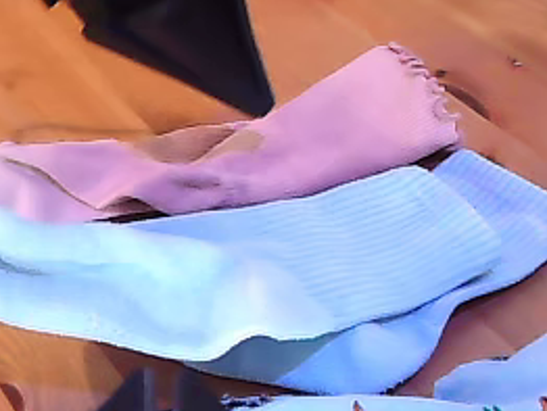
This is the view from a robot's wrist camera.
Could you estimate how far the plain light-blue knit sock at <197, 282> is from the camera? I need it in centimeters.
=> Somewhere near 34.2cm.
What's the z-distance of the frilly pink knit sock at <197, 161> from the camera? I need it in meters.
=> That's 0.437m.
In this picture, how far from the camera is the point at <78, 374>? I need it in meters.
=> 0.386m, roughly.
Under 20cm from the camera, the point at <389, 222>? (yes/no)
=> No.
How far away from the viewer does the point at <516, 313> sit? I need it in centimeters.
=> About 41.7cm.
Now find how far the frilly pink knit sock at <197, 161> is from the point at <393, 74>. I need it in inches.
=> Estimated: 4.1in.
